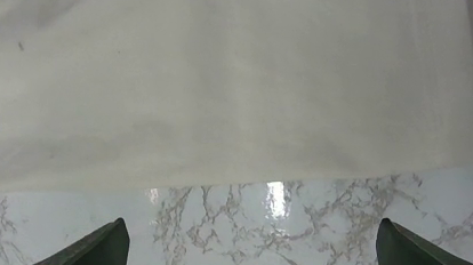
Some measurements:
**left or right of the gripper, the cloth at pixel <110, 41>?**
Left.

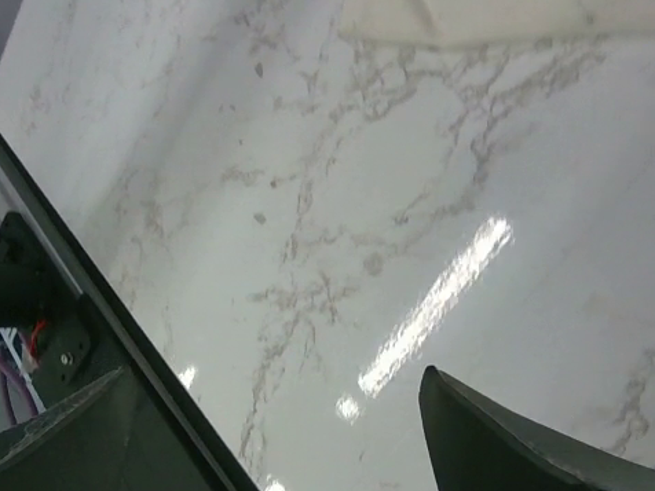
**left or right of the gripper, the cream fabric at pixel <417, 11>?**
Right.

